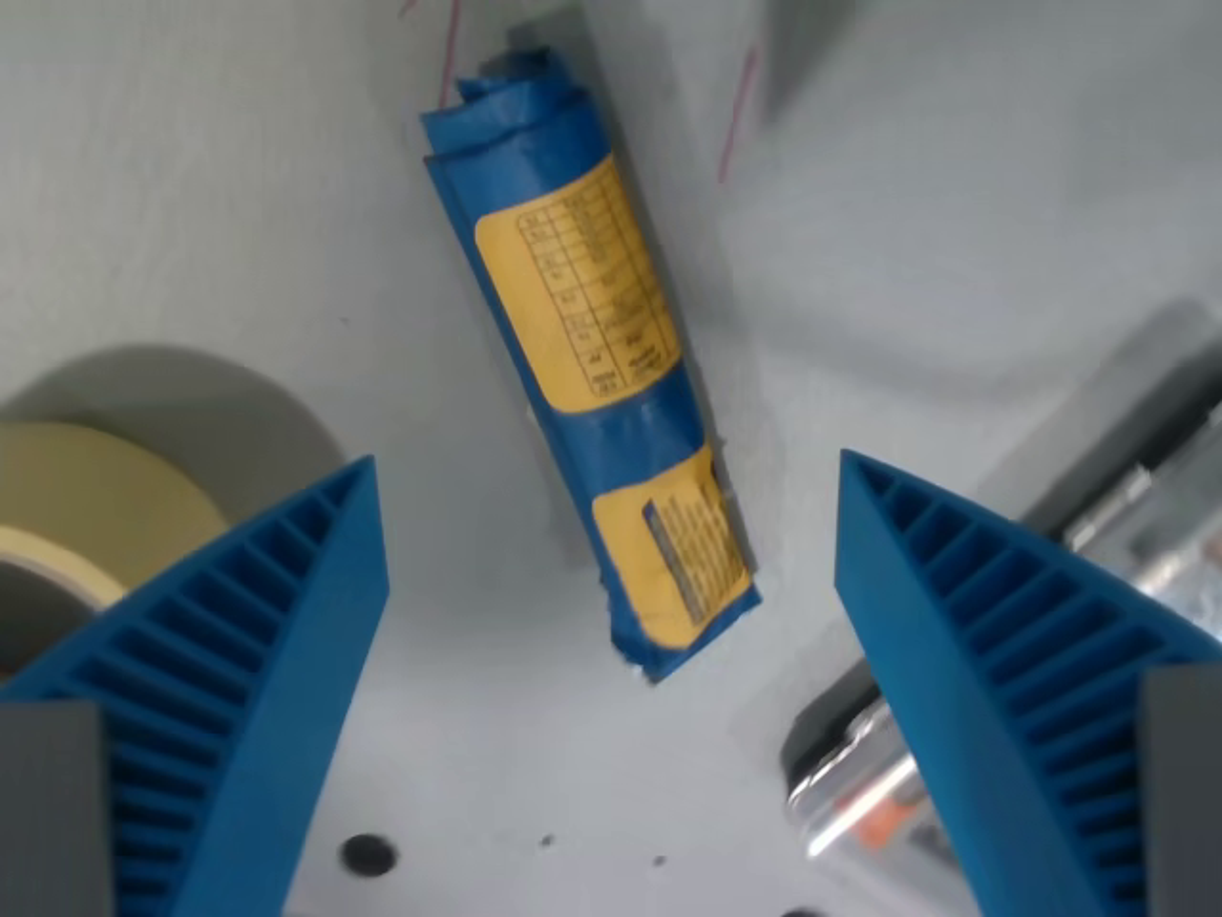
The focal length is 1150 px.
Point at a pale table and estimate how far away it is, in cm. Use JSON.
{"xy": [228, 213], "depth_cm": 26.8}
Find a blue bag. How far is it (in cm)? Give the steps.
Position in the image: (587, 363)
Edge pixels: (489, 76), (711, 641)
Span in pixels = √((711 − 489)² + (641 − 76)²) = 607 px
Actual span ≈ 14.7 cm
Depth = focal length × actual span ÷ span in pixels = 1150 × 14.7 ÷ 607 = 27.9 cm
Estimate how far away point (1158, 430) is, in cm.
29.6
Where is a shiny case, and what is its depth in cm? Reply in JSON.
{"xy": [1165, 530], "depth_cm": 29.0}
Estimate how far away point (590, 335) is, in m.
0.251
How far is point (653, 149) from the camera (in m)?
0.264
